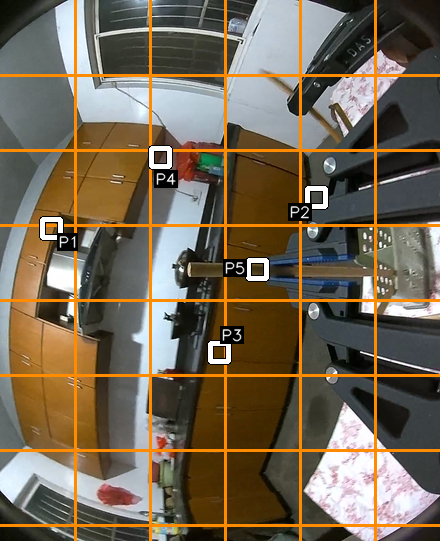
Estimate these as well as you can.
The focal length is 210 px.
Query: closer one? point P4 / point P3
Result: point P3
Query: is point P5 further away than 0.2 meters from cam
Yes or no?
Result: no
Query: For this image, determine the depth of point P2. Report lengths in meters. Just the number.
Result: 1.57
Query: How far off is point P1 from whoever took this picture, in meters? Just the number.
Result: 1.31
